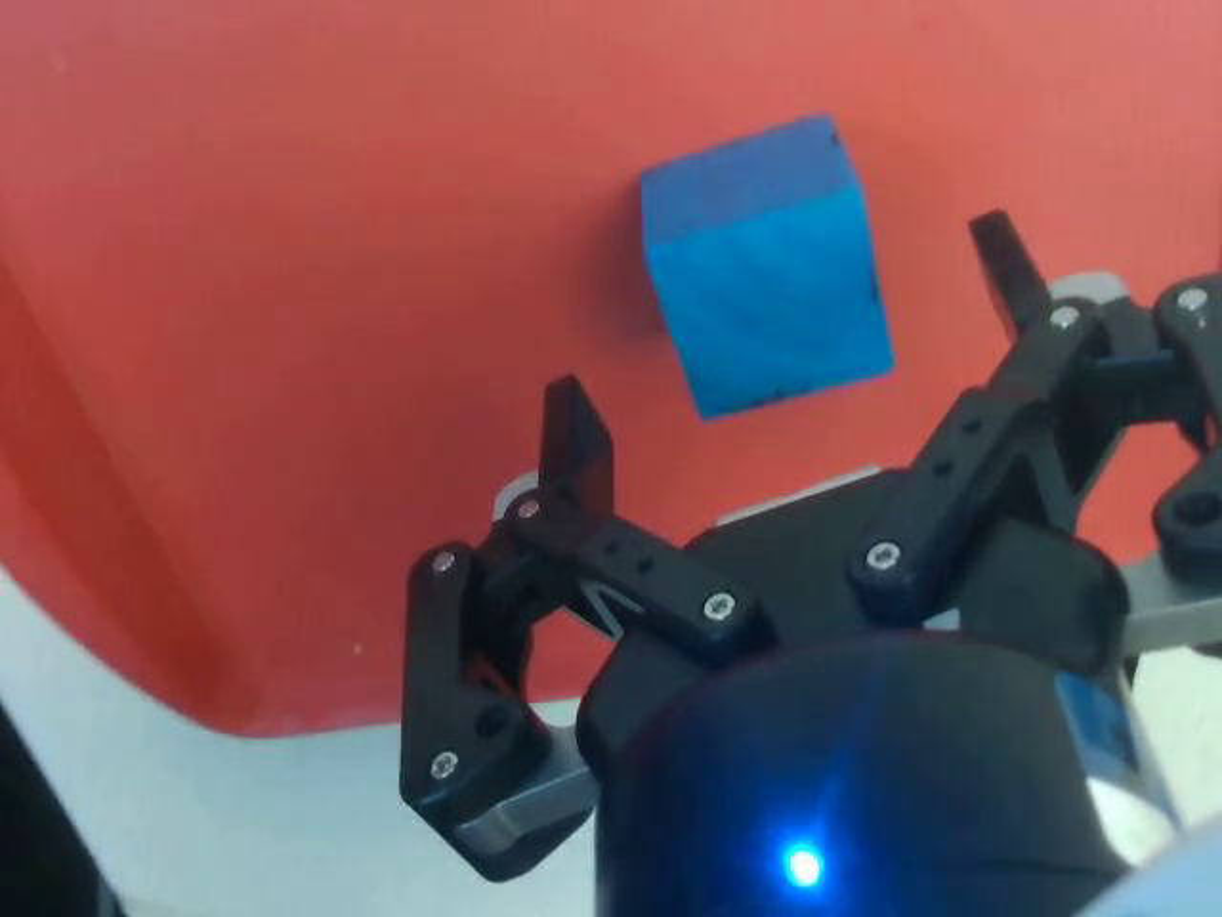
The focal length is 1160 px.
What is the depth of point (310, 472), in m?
0.35
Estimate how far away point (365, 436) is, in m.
0.35
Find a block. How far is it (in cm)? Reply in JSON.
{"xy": [768, 262], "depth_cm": 24.6}
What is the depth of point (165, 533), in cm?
36.1
